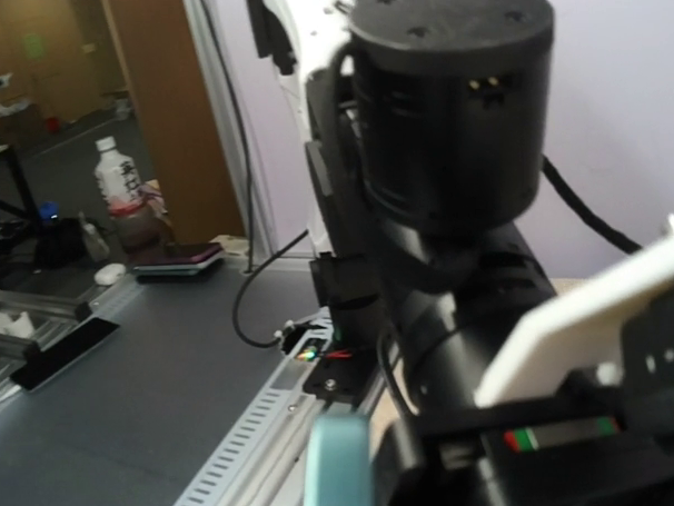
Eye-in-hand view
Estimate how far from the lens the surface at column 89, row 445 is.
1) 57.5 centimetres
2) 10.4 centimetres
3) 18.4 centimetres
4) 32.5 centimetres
1) 57.5 centimetres

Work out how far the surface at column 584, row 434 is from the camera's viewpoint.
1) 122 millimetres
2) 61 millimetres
1) 122 millimetres

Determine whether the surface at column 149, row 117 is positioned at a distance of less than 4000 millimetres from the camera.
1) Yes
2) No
1) Yes

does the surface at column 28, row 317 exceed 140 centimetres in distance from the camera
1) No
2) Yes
1) No

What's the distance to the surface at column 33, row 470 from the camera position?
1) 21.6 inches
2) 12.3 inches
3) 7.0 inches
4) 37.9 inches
1) 21.6 inches

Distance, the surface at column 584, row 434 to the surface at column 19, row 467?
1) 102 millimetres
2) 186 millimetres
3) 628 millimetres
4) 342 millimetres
3) 628 millimetres

